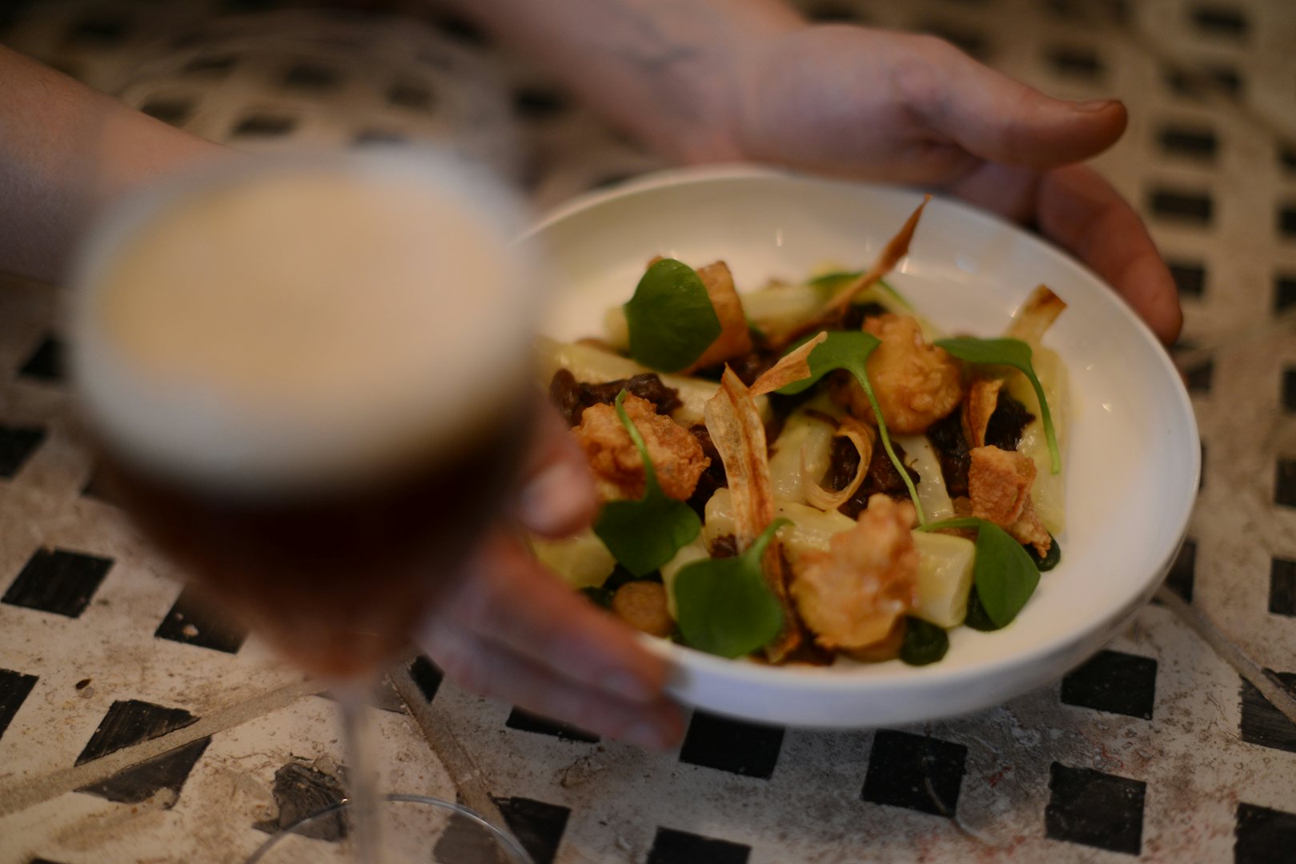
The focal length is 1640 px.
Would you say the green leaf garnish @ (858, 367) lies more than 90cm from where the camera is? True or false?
False
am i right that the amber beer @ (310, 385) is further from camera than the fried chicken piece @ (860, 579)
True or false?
False
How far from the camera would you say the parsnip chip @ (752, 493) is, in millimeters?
438mm
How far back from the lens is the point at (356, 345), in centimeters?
29.7cm
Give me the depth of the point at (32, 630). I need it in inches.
18.1in
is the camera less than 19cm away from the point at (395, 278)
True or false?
False
